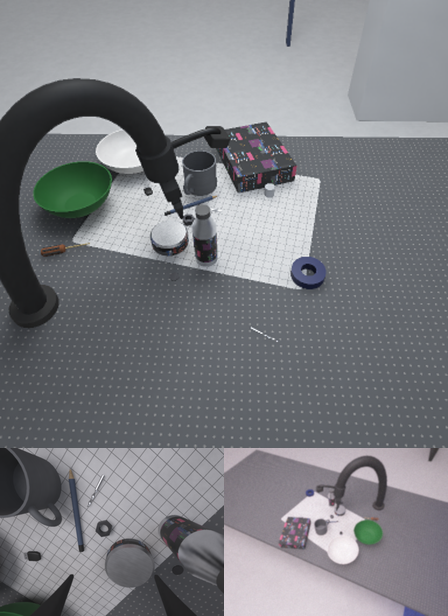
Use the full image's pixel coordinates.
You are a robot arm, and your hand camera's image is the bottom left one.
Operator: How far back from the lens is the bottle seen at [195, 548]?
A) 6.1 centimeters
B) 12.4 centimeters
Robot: B) 12.4 centimeters
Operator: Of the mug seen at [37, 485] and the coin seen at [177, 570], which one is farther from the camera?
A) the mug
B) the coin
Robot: B) the coin
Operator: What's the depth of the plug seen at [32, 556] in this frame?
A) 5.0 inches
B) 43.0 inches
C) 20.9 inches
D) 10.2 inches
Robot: D) 10.2 inches
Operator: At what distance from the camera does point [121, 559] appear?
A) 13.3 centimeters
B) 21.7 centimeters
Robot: B) 21.7 centimeters
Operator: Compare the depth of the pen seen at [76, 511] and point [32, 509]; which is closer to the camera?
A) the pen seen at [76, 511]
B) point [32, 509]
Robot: B) point [32, 509]
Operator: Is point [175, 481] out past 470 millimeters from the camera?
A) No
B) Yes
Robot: A) No
